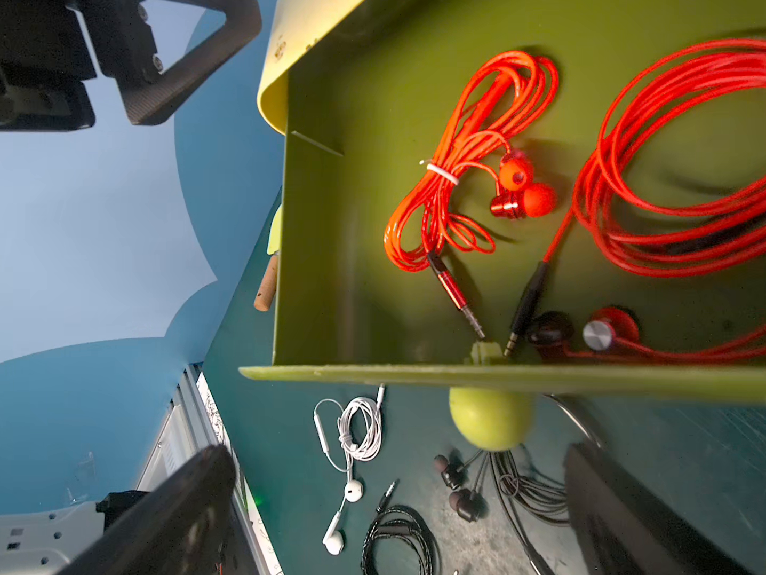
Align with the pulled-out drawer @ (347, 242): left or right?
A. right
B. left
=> B. left
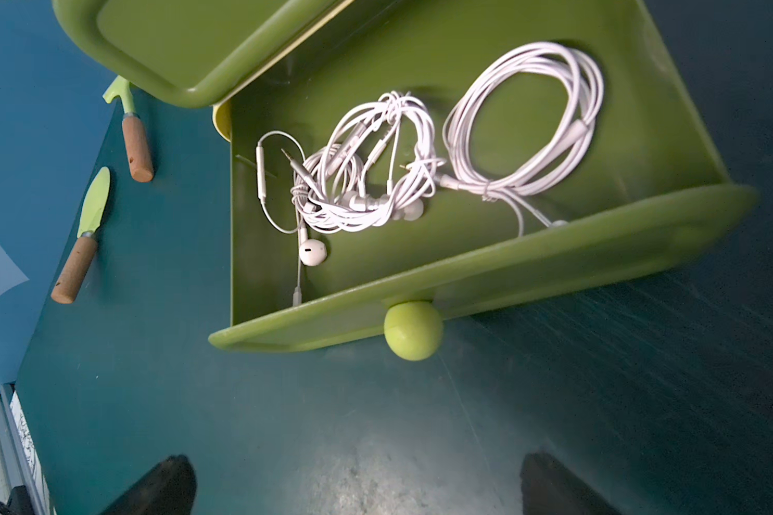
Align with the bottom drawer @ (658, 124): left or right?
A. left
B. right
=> B. right
